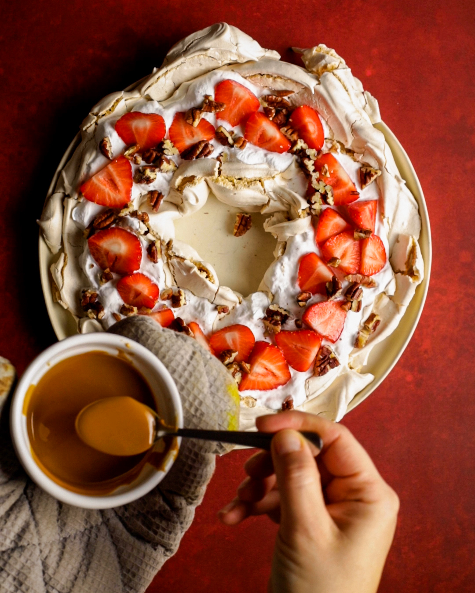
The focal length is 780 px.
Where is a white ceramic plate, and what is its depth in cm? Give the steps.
Position in the image: (258, 258)
Edges: (38, 247), (427, 276)
Apparent size = √((427 - 38)² + (276 - 247)²) = 390 px
Real size ≈ 30.2 cm
Depth = focal length × real size / apparent size = 780 × 30.2 / 390 = 60.4 cm
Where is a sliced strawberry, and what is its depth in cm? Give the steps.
Position in the image: (110, 184)
Edges: (89, 201), (131, 167)
Apparent size = √((131 - 89)² + (201 - 167)²) = 54 px
Real size ≈ 3.9 cm
Depth = focal length × real size / apparent size = 780 × 3.9 / 54 = 56.3 cm
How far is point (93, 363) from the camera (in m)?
0.457
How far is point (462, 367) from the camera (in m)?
0.664
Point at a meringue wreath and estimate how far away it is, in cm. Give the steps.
Position in the image: (247, 171)
Edges: (96, 106), (393, 328)
Apparent size = √((393 - 96)² + (328 - 106)²) = 371 px
Real size ≈ 27.7 cm
Depth = focal length × real size / apparent size = 780 × 27.7 / 371 = 58.2 cm
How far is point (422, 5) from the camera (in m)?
0.655
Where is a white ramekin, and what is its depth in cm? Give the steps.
Position in the image: (156, 386)
Edges: (74, 505), (119, 335)
Apparent size = √((119 - 74)² + (505 - 335)²) = 176 px
Real size ≈ 10.0 cm
Depth = focal length × real size / apparent size = 780 × 10.0 / 176 = 44.3 cm
